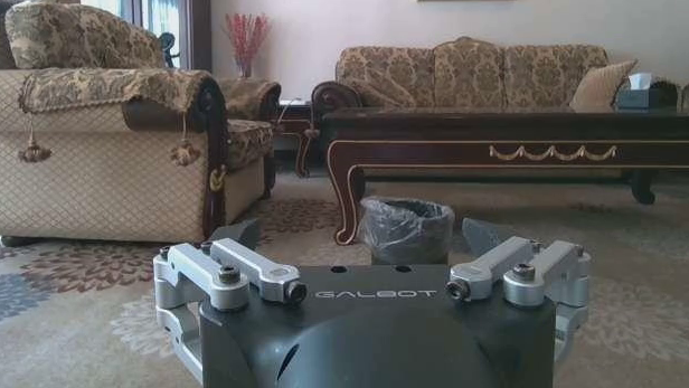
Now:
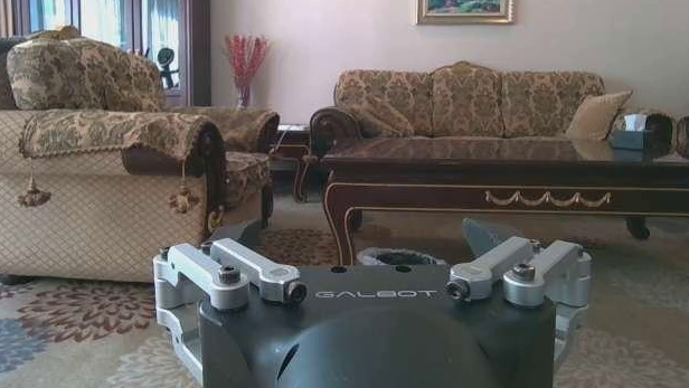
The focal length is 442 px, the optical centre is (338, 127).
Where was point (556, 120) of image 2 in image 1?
[559, 93]
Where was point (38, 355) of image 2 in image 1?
[42, 303]
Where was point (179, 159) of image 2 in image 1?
[180, 111]
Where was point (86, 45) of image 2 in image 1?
[85, 9]
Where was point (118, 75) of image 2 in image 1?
[117, 42]
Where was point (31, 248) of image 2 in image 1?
[33, 208]
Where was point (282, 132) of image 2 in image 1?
[283, 107]
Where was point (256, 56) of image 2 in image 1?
[257, 35]
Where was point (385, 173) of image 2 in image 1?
[388, 130]
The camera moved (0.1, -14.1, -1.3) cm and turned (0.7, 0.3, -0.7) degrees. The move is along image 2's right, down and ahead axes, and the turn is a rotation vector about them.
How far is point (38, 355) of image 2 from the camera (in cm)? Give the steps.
Same point in image 1: (42, 303)
Lens distortion: small
Without the rotation = (42, 303) rotated by (-0.7, -0.3, 0.7) degrees = (35, 306)
Parallax in y = 306 - 355 = -49 px
Pixels from centre = 306 - 127 = 179 px
Depth = (focal length × move down - pixels from centre × move ahead) / parallax = (442 × (-14.1) - 179 × (-1.3)) / (-49) = (-6232.2 - (-232.7)) / (-49) = -5999.5 / (-49) = 122.4 cm
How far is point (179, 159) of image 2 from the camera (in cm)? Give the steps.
Same point in image 1: (180, 111)
Lens distortion: small
Without the rotation = (180, 111) rotated by (-0.7, -0.3, 0.7) degrees = (178, 114)
Parallax in y = 114 - 159 = -45 px
Pixels from centre = 114 - 127 = -13 px
Depth = (focal length × move down - pixels from centre × move ahead) / parallax = (442 × (-14.1) - (-13) × (-1.3)) / (-45) = (-6232.2 - 16.9) / (-45) = -6249.1 / (-45) = 138.9 cm
